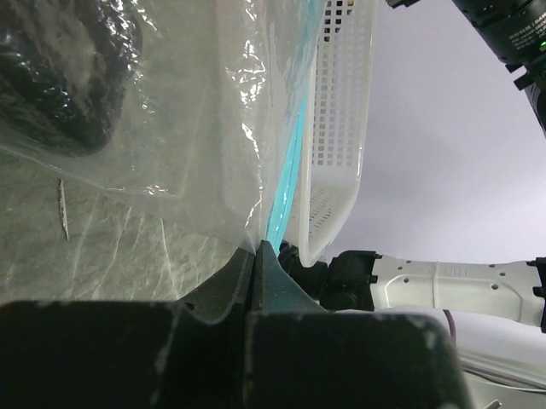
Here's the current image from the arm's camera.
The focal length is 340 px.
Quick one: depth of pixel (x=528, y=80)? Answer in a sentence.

The camera depth at pixel (x=528, y=80) is 10.5 inches.

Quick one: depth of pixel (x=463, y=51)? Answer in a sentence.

The camera depth at pixel (x=463, y=51) is 24.6 inches.

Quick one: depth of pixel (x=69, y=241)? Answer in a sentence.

The camera depth at pixel (x=69, y=241) is 7.7 inches.

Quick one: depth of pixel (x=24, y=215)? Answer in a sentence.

The camera depth at pixel (x=24, y=215) is 6.7 inches.

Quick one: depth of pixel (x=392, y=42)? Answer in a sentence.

The camera depth at pixel (x=392, y=42) is 26.3 inches.

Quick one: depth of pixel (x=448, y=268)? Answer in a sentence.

The camera depth at pixel (x=448, y=268) is 17.2 inches.

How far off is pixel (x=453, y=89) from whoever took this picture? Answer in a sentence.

Looking through the camera, pixel (x=453, y=89) is about 25.4 inches away.

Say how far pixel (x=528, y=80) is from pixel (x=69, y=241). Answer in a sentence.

Pixel (x=528, y=80) and pixel (x=69, y=241) are 14.1 inches apart.

